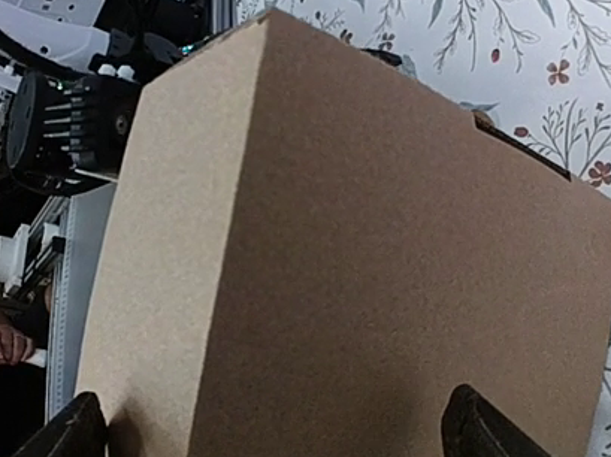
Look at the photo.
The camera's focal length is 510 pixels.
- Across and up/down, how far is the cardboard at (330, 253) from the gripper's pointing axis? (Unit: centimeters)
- Go 1.0 cm right and 3.5 cm up.
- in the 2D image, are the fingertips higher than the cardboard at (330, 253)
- No.
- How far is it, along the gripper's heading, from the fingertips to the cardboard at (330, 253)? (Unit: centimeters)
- Around 0.9 cm forward.
